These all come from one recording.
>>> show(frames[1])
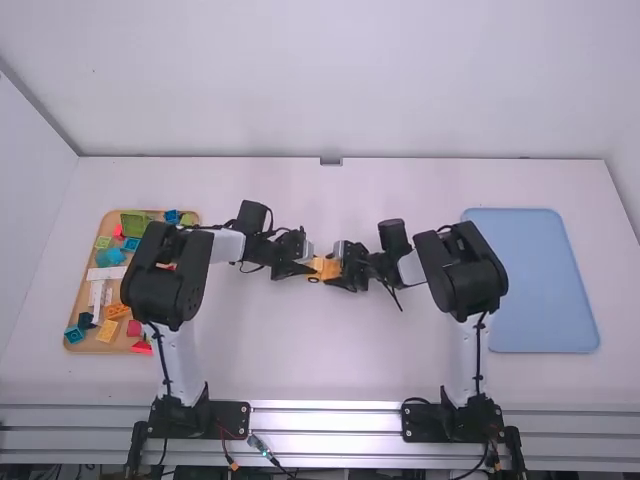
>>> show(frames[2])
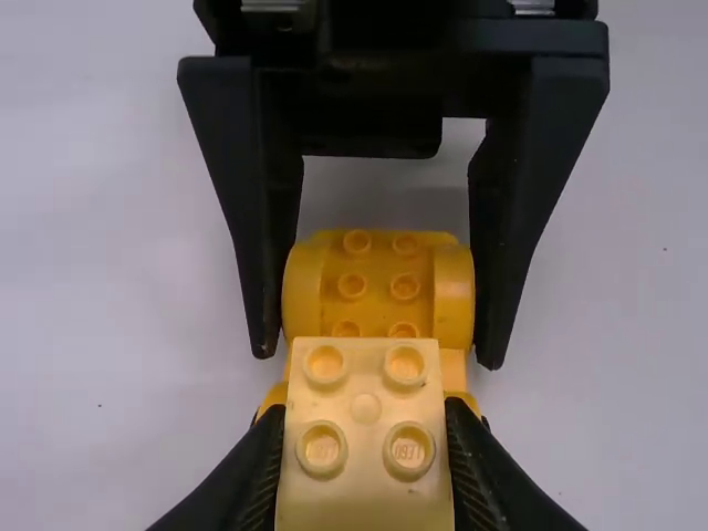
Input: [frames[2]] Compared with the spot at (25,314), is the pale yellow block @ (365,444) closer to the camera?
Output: yes
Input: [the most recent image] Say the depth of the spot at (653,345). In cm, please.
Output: 13.9
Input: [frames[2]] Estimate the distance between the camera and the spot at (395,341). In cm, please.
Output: 9.5
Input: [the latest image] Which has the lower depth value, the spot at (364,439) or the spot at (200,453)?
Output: spot at (364,439)
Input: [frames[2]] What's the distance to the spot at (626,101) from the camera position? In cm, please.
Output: 19.9
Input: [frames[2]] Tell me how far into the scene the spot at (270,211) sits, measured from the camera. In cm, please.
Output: 11.4
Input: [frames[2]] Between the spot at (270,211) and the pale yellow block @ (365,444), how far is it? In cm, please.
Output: 6.3
